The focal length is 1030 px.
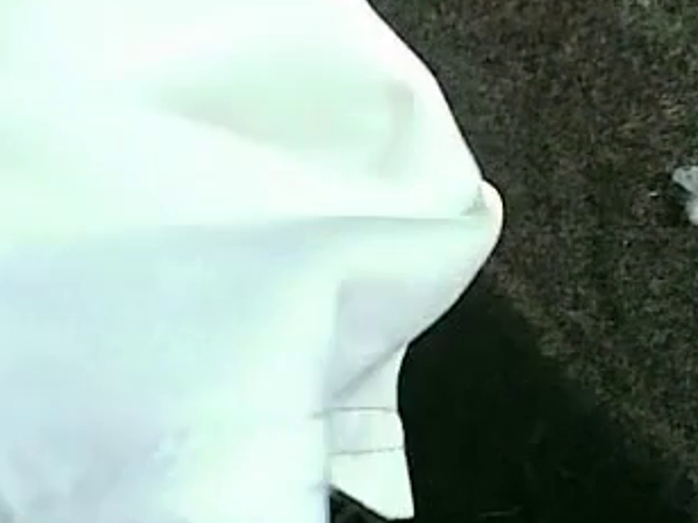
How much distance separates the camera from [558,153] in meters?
0.19

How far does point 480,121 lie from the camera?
0.19m

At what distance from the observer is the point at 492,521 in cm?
19.6

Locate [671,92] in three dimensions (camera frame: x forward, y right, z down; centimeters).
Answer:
(19.0, 5.7, -3.0)

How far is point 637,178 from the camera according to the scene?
192 millimetres

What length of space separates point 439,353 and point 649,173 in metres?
0.05

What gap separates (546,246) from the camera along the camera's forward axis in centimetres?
19.1

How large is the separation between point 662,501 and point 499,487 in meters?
0.03

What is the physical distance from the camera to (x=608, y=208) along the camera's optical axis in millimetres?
191

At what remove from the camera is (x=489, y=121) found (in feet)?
0.61

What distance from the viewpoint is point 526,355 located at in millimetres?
193

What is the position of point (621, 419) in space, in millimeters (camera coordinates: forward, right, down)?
(195, 50, 29)

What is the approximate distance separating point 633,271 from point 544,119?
1.26 inches

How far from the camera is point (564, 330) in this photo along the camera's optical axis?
0.19 m

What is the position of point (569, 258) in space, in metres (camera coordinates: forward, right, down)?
(0.192, 0.040, 0.000)
